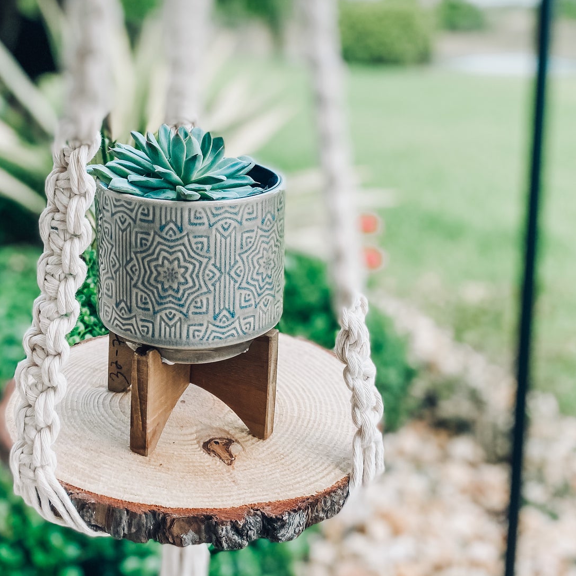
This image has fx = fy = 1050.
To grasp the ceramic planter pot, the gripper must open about 0.118 metres.
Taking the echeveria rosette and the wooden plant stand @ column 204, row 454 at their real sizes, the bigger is the wooden plant stand.
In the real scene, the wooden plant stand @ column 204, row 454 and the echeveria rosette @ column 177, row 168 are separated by 0.186 metres, point to point.
